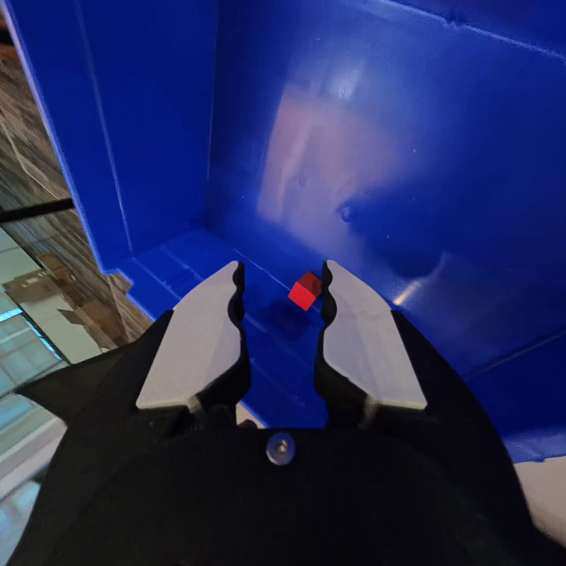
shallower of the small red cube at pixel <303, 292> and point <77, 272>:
The small red cube at pixel <303, 292>
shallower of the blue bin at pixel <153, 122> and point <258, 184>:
The blue bin at pixel <153, 122>
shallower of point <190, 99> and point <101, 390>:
Point <101, 390>
